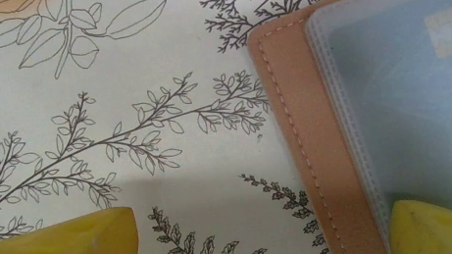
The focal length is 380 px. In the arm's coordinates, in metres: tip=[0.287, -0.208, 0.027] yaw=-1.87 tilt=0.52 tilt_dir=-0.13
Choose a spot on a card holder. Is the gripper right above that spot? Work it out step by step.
Card holder: pixel (297, 133)
Spot straight below the gripper: (267, 209)
Offset right in the picture ≈ 0.008 m
Offset up in the picture ≈ 0.021 m
Picture right, in the arm's axes = (cos(yaw), sin(yaw)) = (cos(-1.87), sin(-1.87)) = (-0.295, -0.956)
Picture up, in the arm's axes = (-sin(yaw), cos(yaw)) = (0.956, -0.295)
Move = offset right × picture right + offset up × picture up = 0.008 × (-0.295, -0.956) + 0.021 × (0.956, -0.295) = (0.018, -0.014) m
Target = tip + move = (0.287, -0.208) + (0.018, -0.014) = (0.305, -0.222) m
Length of the move = √(0.018² + (-0.014)²) = 0.023 m
Lined up (within 0.02 m)? 0.023 ≥ 0.02, so no
